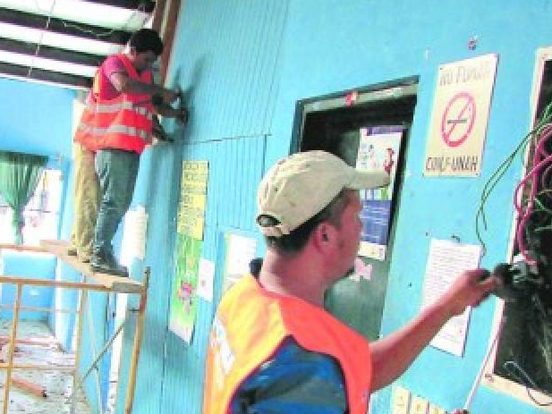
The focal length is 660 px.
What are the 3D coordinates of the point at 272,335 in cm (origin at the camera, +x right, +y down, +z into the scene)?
(-1, 22, 112)

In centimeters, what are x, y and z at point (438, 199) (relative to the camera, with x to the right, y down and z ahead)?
(44, -2, 187)

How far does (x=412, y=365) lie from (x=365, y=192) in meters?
0.71

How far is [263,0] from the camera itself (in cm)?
337

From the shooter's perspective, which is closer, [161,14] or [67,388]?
[161,14]

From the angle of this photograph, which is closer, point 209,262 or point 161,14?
point 209,262

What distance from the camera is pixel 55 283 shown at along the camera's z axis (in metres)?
3.66

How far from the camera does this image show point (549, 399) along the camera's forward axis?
1.48 meters

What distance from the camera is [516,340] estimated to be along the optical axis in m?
1.59

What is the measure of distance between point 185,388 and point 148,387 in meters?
0.83

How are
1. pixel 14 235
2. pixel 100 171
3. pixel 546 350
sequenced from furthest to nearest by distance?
1. pixel 14 235
2. pixel 100 171
3. pixel 546 350

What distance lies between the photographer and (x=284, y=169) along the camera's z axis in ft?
4.39

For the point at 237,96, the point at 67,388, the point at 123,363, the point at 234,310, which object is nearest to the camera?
the point at 234,310

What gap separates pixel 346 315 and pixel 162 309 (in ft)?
6.74

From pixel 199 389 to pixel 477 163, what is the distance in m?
2.26

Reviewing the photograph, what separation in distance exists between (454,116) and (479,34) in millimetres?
213

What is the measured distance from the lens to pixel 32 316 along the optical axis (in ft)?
35.5

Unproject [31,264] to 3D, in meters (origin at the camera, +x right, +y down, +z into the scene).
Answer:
(-4.12, 0.96, 10.74)

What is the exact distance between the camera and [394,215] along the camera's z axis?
2.20 m

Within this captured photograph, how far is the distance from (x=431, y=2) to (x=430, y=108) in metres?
0.32

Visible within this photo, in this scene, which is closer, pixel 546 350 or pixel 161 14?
pixel 546 350

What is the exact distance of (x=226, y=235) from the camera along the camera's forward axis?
338cm

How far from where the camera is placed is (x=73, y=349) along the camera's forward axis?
330 inches
